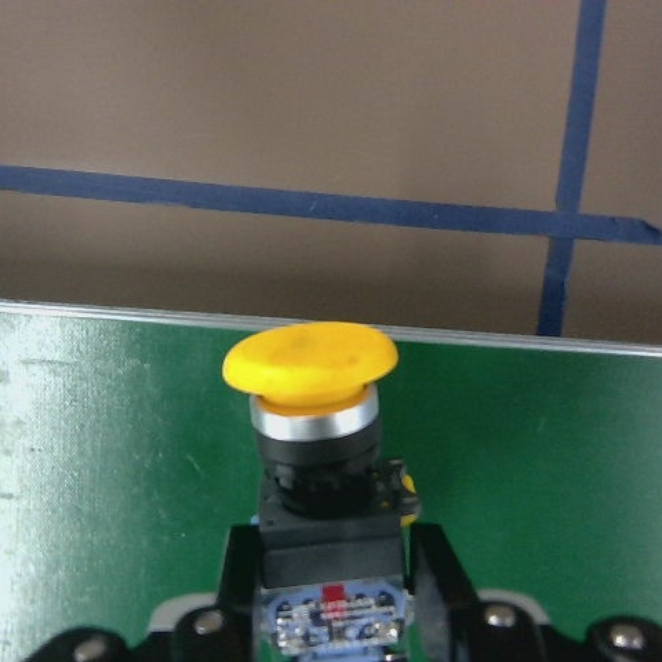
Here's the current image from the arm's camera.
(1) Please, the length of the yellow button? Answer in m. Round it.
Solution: 0.04 m
